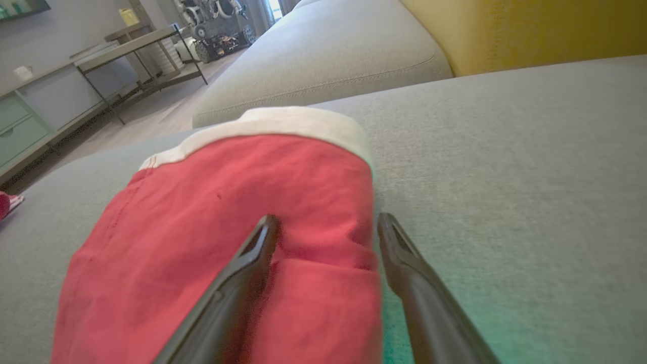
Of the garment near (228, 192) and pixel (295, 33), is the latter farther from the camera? yes
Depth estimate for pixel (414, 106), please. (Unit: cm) 22.8 centimetres
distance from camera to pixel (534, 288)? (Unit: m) 0.099 metres
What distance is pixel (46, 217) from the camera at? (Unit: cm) 26.5 centimetres
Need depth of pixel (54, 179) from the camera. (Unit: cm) 36.8 centimetres
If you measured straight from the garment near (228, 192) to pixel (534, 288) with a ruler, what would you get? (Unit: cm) 13.3 centimetres
